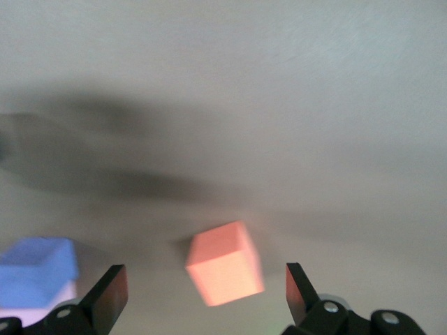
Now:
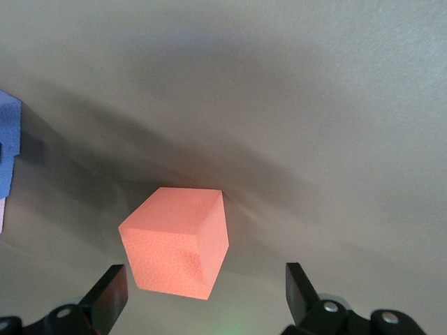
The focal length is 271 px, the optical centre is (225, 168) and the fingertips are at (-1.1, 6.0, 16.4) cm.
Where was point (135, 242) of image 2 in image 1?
[201, 272]
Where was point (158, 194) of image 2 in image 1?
[198, 238]
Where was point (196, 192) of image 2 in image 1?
[224, 227]
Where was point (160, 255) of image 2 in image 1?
[221, 274]
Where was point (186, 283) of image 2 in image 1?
[246, 286]
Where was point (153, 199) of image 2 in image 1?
[197, 242]
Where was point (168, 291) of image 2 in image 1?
[236, 297]
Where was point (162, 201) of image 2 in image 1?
[204, 241]
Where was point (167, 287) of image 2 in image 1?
[234, 295]
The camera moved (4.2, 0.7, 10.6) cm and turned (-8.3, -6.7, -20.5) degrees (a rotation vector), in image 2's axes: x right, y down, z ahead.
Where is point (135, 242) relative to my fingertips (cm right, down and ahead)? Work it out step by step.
Match in image 1: (201, 272)
Lens distortion: small
With the camera's turn undone = (201, 272) rotated by (8.3, 6.7, 20.5) degrees = (206, 220)
Parallax in x = 206 - 135 = 71 px
Pixels from centre = 206 - 225 = -19 px
Depth = (focal length * move right - pixels from centre * move ahead) / parallax = (271 * 4.2 - (-19) * 10.6) / 71 = (1138.2 - (-201.4)) / 71 = 1339.6 / 71 = 18.9 cm
Right of the camera = (x - centre x) * depth / focal length = (135 - 225) * 18.9 / 271 = -6.3 cm
Down from the camera = (y - centre y) * depth / focal length = (242 - 168) * 18.9 / 271 = 5.2 cm
From the fingertips = (right, down, depth) - fingertips = (-6.3, 5.2, 18.9) - (-1.1, 6.0, 16.4) = (-5.2, -0.8, 2.5) cm
Between the fingers? no
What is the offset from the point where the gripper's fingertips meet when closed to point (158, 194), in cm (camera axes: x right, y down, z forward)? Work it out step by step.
Match in image 1: (198, 238)
Lens distortion: small
With the camera's turn undone = (198, 238) rotated by (8.3, 6.7, 20.5) degrees = (214, 190)
Parallax in x = 214 - 158 = 56 px
Pixels from centre = 214 - 225 = -11 px
Depth = (focal length * move right - pixels from centre * move ahead) / parallax = (271 * 4.2 - (-11) * 10.6) / 56 = (1138.2 - (-116.6)) / 56 = 1254.8 / 56 = 22.4 cm
Right of the camera = (x - centre x) * depth / focal length = (158 - 225) * 22.4 / 271 = -5.5 cm
Down from the camera = (y - centre y) * depth / focal length = (194 - 168) * 22.4 / 271 = 2.1 cm
From the fingertips = (right, down, depth) - fingertips = (-5.5, 2.1, 22.4) - (-1.1, 6.0, 16.4) = (-4.4, -3.9, 6.0) cm
Between the fingers? no
